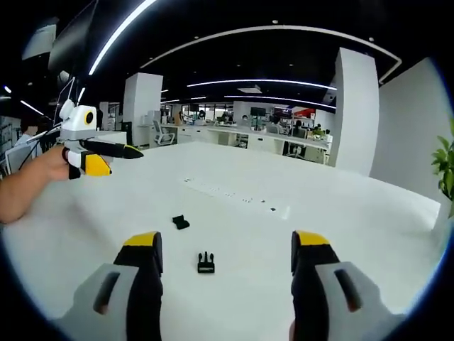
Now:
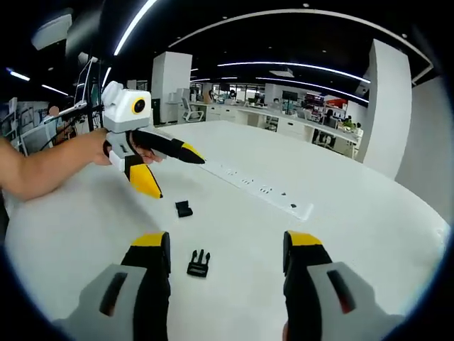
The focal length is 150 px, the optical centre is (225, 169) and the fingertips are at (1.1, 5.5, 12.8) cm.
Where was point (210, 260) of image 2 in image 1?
[214, 259]
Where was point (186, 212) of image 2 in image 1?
[183, 225]
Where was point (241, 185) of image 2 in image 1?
[225, 198]
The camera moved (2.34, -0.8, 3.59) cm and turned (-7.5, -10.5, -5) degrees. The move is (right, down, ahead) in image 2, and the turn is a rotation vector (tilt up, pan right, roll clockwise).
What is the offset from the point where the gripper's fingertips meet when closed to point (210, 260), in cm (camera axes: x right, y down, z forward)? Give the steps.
In image 1: (214, 259)
Lens distortion: large, but it has little effect on this depth
Corrected for the turn = (214, 259) rotated by (7.5, 10.5, 5) degrees = (235, 234)
Disparity in y = 234 - 260 = -26 px
Pixels from centre = 234 - 169 = 65 px
Depth = (focal length * move down - pixels from centre * move ahead) / disparity = (150 * (-0.8) - 65 * 3.59) / (-26) = (-120 - 233.35) / (-26) = -353.35 / (-26) = 13.6 cm
Right of the camera ~ -1.6 cm
Down from the camera ~ 9.6 cm
Offset = (right, down, depth) - fingertips = (-1.6, 9.6, 13.6) - (1.1, 5.5, 12.8) = (-2.7, 4.1, 0.8) cm
Between the fingers? no
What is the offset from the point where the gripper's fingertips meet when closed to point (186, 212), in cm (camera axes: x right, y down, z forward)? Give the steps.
In image 1: (183, 225)
Lens distortion: too large to triangulate
Depth ~ 19.3 cm
Right of the camera ~ -5.4 cm
Down from the camera ~ 5.9 cm
Offset = (right, down, depth) - fingertips = (-5.4, 5.9, 19.3) - (1.1, 5.5, 12.8) = (-6.5, 0.4, 6.5) cm
Between the fingers? no
